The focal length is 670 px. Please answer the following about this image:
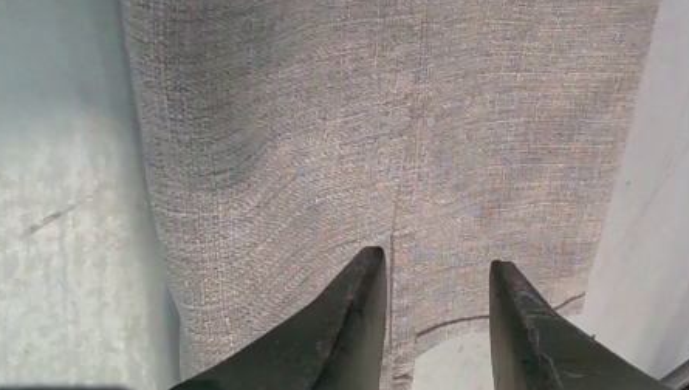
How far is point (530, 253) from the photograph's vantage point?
0.264 metres

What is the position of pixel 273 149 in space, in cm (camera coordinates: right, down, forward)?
(-1.7, -1.1, 16.8)

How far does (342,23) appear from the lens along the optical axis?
168mm

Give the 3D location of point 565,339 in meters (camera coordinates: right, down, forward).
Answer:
(0.032, 0.021, 0.092)

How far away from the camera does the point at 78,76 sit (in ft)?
0.464

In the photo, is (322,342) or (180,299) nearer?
(322,342)

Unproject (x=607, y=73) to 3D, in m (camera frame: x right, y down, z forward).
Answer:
(0.099, -0.046, 0.238)

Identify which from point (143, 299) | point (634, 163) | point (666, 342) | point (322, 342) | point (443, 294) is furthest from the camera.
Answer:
point (666, 342)

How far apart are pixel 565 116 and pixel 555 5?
45 millimetres

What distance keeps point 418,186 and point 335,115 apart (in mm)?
46

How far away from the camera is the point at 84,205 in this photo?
15.5 cm

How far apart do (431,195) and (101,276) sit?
0.102 m

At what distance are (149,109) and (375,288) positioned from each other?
0.058 m

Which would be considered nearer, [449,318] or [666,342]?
[449,318]

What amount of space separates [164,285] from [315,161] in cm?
5.0

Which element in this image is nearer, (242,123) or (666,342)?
(242,123)

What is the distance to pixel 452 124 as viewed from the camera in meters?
0.210

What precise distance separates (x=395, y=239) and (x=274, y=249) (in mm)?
50

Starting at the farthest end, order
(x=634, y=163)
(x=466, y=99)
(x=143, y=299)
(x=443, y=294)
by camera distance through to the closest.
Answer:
1. (x=634, y=163)
2. (x=443, y=294)
3. (x=466, y=99)
4. (x=143, y=299)

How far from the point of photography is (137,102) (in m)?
0.142

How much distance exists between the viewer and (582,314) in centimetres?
36.2

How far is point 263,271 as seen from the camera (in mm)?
182

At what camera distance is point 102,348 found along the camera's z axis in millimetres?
177
